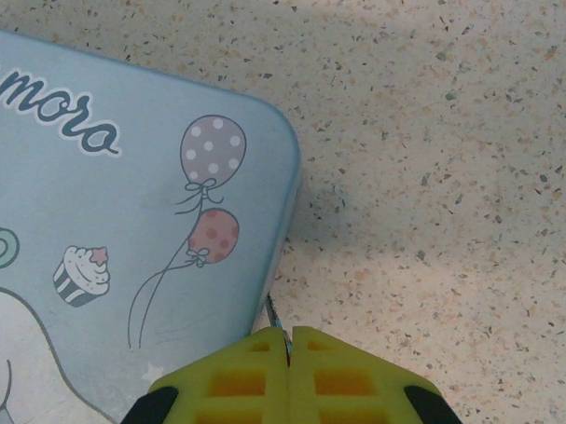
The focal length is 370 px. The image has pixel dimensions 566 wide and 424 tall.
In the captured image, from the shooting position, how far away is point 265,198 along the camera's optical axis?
0.08 meters

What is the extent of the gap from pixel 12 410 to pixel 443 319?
149 mm

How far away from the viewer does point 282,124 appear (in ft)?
0.28

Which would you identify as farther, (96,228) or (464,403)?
(464,403)

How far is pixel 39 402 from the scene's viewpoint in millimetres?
90

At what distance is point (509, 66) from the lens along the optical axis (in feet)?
0.49

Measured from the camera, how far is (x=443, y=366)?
0.15 meters

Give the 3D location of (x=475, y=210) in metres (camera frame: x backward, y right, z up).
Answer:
(-0.152, 0.080, 0.001)

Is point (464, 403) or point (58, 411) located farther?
point (464, 403)

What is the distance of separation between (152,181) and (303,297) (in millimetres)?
95

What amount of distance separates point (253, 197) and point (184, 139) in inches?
0.81

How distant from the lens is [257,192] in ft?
0.28

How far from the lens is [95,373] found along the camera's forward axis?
0.09 meters

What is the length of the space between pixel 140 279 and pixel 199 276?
0.01 metres

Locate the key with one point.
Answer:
(272, 312)

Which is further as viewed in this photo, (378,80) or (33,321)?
(378,80)

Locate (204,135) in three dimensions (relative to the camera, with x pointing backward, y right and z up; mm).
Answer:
(-84, -18, 18)

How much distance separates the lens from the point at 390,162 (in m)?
0.15
